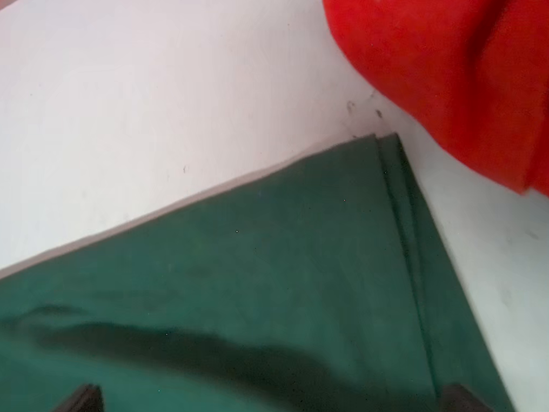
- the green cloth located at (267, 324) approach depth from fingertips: 7.8 cm
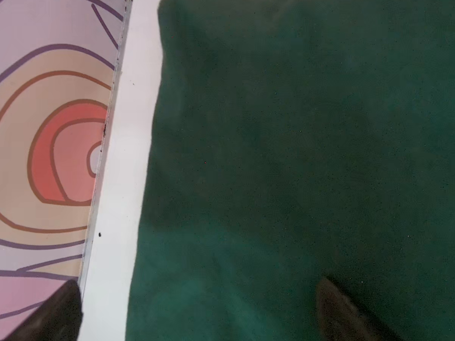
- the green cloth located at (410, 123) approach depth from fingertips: 1.6 cm
